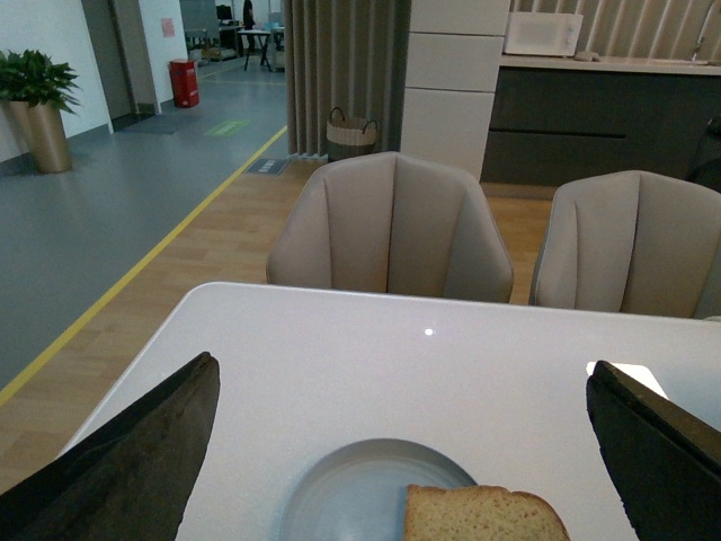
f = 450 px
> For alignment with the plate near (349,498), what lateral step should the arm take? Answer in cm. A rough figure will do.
Left: 2 centimetres
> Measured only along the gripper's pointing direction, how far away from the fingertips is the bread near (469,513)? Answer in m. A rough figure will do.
0.16 metres
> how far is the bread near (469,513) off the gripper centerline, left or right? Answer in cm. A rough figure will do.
Right: 9 centimetres
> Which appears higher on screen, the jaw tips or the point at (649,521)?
The jaw tips
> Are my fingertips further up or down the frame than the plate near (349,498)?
Up
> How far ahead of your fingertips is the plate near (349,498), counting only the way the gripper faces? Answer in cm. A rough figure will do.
20 centimetres
